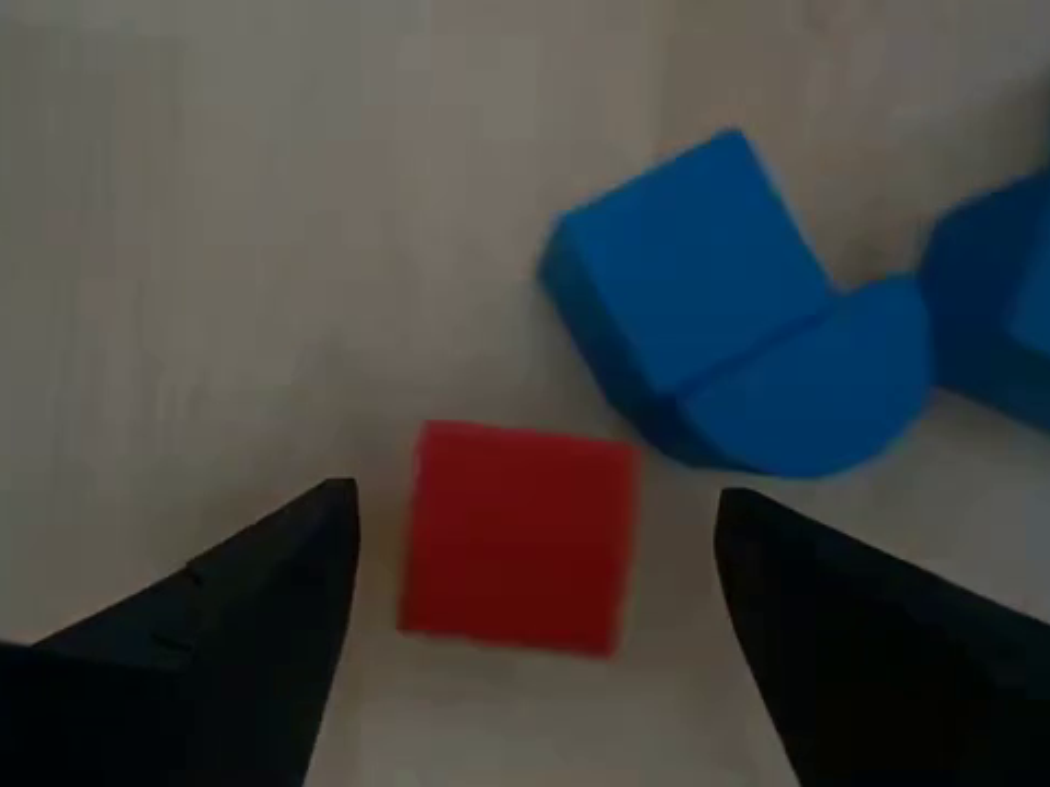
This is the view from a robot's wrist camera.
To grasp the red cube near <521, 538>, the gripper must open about 0.031 m.
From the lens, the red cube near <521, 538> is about 0.097 m away.
